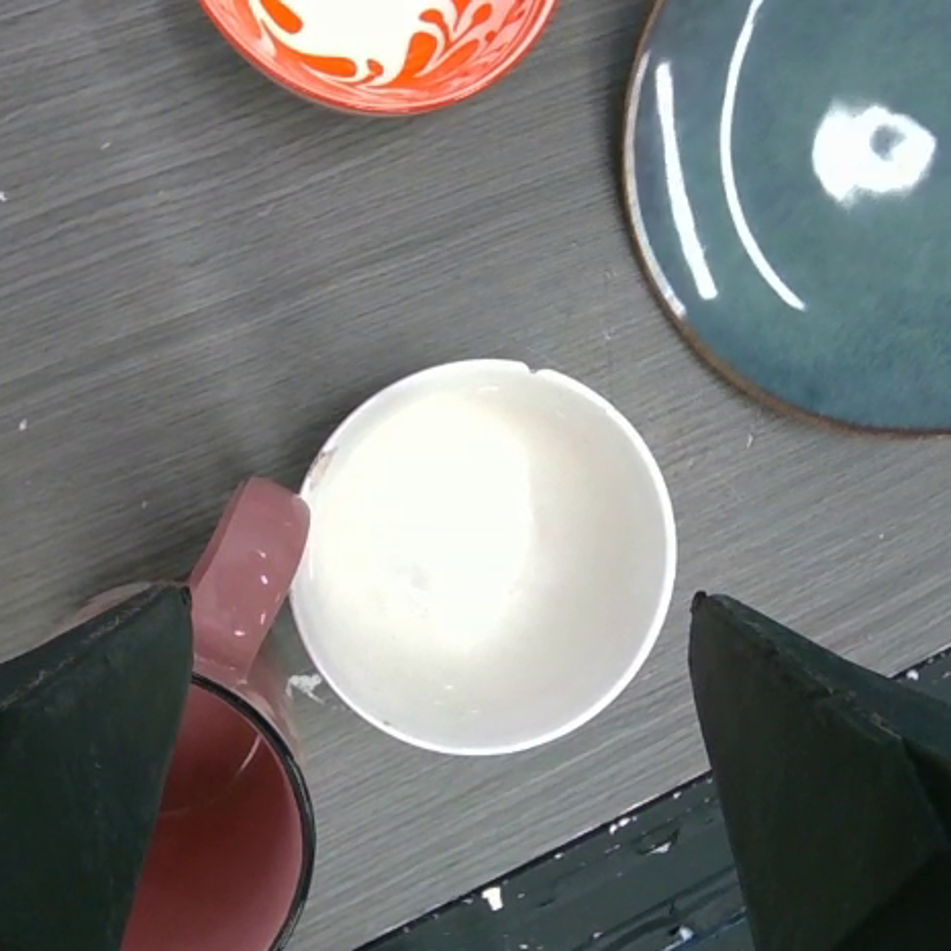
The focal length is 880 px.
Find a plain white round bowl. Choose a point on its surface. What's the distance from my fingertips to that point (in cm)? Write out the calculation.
Where the fingertips would meet: pixel (437, 601), depth ≈ 14.9 cm
Plain white round bowl: pixel (486, 580), depth ≈ 31.1 cm
Forward = object depth − fingertip depth = 31.1 − 14.9 = 16.2 cm
Right of the fingertips ≈ 1.5 cm
Down from the fingertips ≈ 1.2 cm
Total distance = √(forward² + right² + down²) = √(16.2² + 1.5² + 1.2²) = 16.3 cm
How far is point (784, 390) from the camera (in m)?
0.334
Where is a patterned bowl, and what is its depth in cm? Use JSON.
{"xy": [372, 56], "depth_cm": 28.4}
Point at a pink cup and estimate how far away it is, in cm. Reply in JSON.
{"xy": [227, 866], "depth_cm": 24.0}
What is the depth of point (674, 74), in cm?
31.2
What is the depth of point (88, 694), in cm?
10.6
